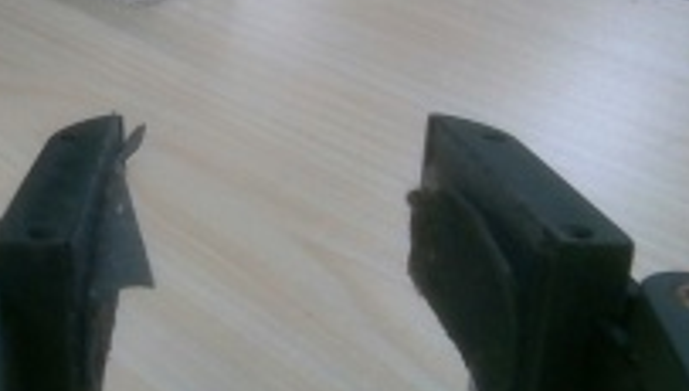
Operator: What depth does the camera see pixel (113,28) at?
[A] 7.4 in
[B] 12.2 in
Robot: [B]
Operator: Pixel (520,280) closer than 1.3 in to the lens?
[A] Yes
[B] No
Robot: [B]
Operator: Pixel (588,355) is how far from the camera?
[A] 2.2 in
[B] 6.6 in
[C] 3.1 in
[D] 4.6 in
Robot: [C]
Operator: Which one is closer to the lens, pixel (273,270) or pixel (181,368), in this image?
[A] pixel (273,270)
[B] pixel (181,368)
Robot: [B]
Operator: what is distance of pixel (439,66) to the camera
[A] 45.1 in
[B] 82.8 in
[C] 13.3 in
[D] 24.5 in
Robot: [C]
